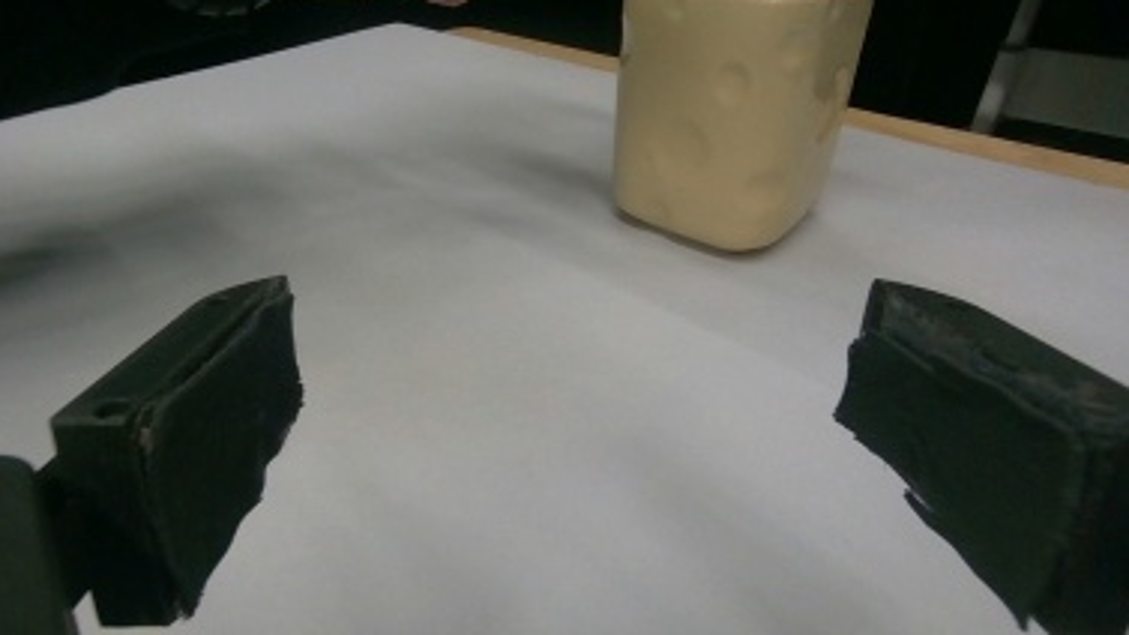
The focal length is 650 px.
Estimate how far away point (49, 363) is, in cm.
24.6
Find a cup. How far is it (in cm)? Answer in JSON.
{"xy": [738, 97], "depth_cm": 25.0}
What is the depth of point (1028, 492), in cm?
6.2
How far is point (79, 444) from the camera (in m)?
0.06
